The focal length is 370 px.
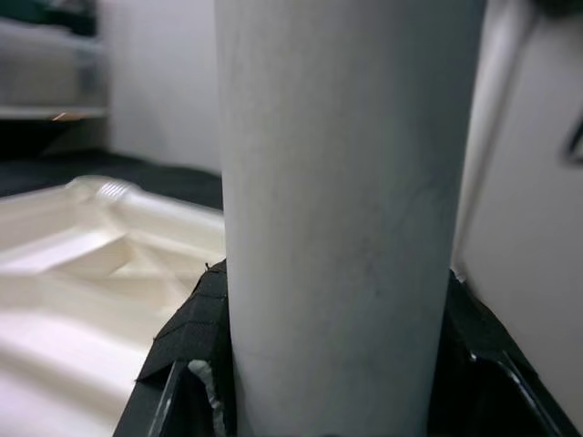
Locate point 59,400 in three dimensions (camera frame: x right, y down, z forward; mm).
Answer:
(-121, 92, 187)

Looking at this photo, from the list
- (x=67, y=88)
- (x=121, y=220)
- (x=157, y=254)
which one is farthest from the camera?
(x=67, y=88)

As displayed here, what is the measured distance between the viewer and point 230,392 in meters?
0.065

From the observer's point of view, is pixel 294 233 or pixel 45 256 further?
pixel 45 256

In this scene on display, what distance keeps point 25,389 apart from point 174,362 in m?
0.189

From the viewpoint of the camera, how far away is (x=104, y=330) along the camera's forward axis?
0.278 m

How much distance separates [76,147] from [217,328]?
0.945m

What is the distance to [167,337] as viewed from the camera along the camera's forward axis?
65 millimetres

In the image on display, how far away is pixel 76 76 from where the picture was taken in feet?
2.596

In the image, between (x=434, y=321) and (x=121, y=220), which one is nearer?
(x=434, y=321)

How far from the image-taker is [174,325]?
0.068 m

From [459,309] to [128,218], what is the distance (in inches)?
18.17

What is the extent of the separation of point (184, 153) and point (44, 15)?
397 mm

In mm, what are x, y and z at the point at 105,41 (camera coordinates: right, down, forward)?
(-438, -399, 837)

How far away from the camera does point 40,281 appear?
295 millimetres

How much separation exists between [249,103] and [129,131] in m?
0.922

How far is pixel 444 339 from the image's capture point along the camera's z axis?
6.4 centimetres

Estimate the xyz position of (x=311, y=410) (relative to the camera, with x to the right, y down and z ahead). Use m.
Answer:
(0.002, 0.031, 0.059)

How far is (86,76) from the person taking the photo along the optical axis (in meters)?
0.811

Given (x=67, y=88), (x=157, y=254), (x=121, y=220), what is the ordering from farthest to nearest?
(x=67, y=88) > (x=121, y=220) > (x=157, y=254)

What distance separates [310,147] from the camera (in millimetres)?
52

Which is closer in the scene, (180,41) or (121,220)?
(121,220)

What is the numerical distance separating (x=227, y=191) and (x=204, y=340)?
0.081ft
